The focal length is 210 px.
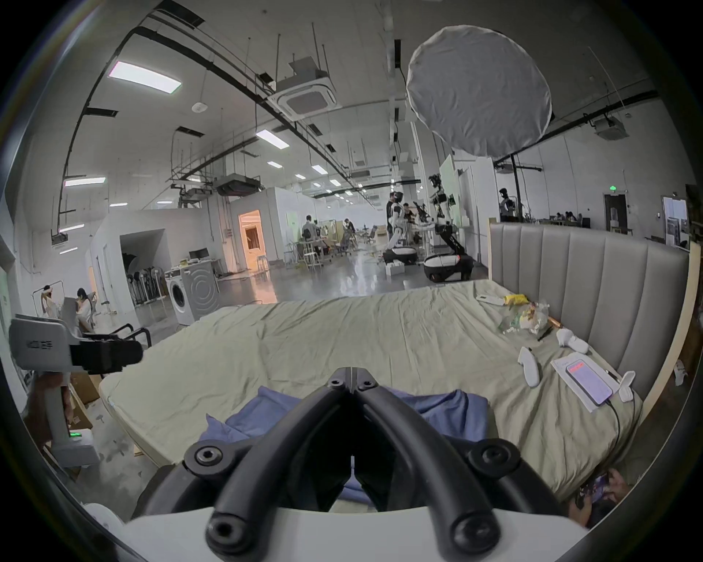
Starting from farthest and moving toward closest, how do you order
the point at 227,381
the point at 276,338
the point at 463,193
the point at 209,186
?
1. the point at 209,186
2. the point at 463,193
3. the point at 276,338
4. the point at 227,381

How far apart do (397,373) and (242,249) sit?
8.15m

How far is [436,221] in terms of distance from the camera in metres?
2.71

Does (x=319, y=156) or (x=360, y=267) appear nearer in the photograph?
(x=360, y=267)

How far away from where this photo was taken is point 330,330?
848mm

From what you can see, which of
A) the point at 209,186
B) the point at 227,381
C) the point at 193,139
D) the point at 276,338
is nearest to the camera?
the point at 227,381

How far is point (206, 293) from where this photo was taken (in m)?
2.49

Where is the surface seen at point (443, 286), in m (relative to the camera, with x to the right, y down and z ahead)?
(0.544, 0.030, 1.160)

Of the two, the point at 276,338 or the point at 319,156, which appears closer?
the point at 276,338

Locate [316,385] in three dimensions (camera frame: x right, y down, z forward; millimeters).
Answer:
(-96, 287, 523)

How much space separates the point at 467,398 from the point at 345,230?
7.08 metres

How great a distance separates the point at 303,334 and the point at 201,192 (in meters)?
8.30

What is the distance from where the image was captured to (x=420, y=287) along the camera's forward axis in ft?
9.13

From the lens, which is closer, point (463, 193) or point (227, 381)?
point (227, 381)

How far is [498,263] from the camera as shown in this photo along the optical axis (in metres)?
0.97

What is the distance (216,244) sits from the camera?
22.377ft

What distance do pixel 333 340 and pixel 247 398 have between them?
376 millimetres

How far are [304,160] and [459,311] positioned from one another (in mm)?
8245

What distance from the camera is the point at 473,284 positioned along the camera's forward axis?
107.5 cm

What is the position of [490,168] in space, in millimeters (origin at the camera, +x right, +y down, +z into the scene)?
(1808, -1475, 2052)

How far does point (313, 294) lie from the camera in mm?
3299

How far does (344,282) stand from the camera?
3.76 meters

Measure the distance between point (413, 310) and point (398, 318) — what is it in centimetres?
10.2
